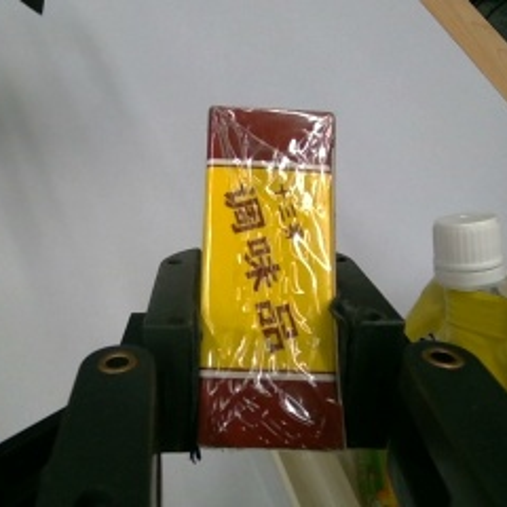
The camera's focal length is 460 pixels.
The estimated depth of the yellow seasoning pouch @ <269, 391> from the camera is 0.084 m.
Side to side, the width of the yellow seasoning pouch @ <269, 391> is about 0.025 m.
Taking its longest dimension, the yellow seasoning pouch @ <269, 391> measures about 0.065 m.
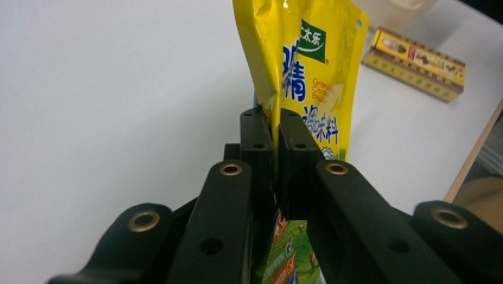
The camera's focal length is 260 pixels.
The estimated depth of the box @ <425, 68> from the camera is 0.315 m.
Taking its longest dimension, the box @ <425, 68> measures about 0.119 m.
